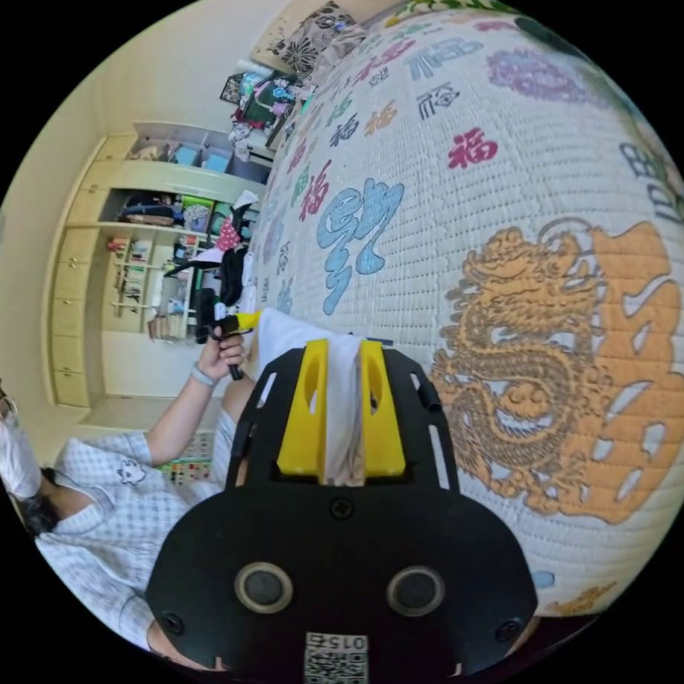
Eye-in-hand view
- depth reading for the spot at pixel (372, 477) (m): 0.057
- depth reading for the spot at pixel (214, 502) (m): 0.041
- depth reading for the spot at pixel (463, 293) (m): 0.114
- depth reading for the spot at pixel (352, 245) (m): 0.207
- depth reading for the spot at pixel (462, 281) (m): 0.115
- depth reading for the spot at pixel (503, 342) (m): 0.093
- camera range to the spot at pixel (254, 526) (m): 0.037
